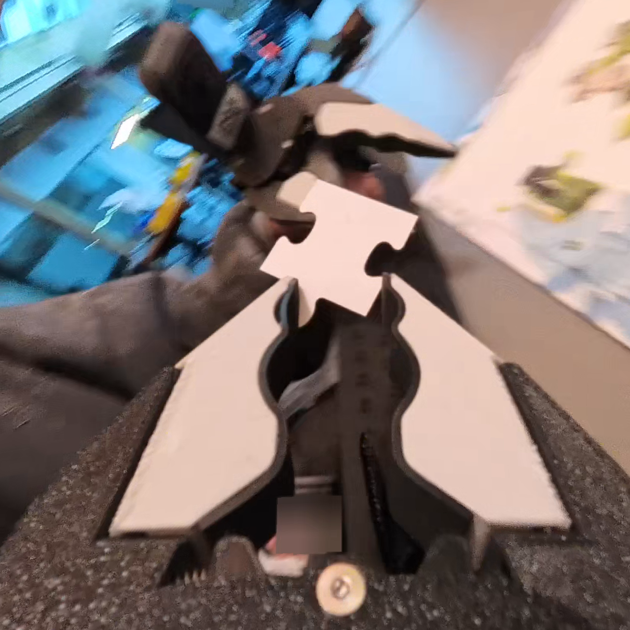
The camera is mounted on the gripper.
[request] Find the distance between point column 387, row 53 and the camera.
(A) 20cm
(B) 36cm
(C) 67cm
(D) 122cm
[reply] (C)
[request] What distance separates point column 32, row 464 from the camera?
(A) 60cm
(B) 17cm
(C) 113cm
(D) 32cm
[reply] (D)
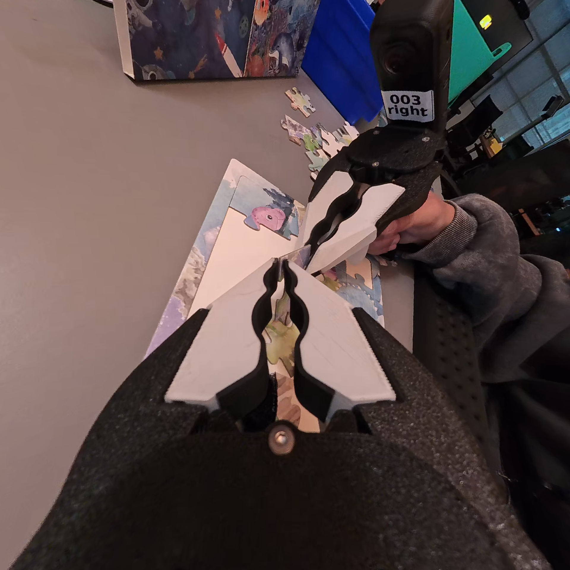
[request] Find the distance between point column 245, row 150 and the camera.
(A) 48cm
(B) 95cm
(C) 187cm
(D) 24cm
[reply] (D)
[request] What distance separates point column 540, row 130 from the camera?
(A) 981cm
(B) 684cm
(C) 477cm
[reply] (C)
